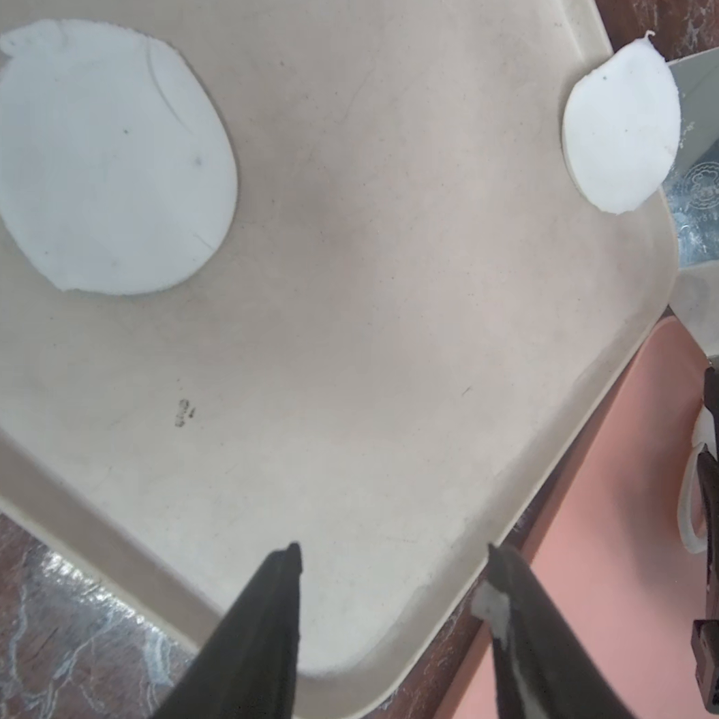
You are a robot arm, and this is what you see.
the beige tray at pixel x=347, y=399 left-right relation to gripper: Left
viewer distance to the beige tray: 16.8 cm
